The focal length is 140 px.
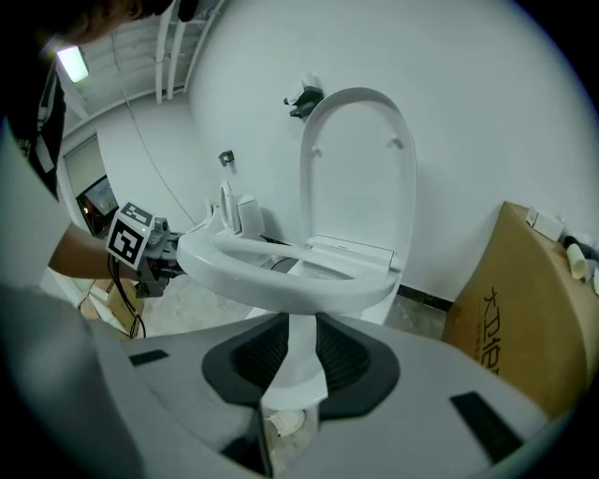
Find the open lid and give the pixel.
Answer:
[360,159]

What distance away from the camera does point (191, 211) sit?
1939 mm

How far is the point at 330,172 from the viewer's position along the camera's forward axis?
458 millimetres

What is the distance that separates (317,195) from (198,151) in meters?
2.493

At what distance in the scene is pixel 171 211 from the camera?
1728 mm

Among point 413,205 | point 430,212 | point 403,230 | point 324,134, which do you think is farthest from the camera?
point 430,212

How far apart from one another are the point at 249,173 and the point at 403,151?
128.7 cm

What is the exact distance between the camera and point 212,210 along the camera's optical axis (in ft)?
5.169

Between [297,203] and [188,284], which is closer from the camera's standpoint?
[297,203]

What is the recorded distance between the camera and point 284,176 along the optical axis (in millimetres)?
944

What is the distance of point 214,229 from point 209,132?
1291mm

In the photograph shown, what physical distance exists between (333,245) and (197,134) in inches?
107.57

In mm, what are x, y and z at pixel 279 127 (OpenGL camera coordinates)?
(-144, 713, -732)

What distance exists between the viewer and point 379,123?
297 mm

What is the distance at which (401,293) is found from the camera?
0.750 meters

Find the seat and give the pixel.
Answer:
[281, 281]

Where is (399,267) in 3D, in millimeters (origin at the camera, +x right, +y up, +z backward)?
(294, -76, -379)

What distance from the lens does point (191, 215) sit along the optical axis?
195.5 centimetres

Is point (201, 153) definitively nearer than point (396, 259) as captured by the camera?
No
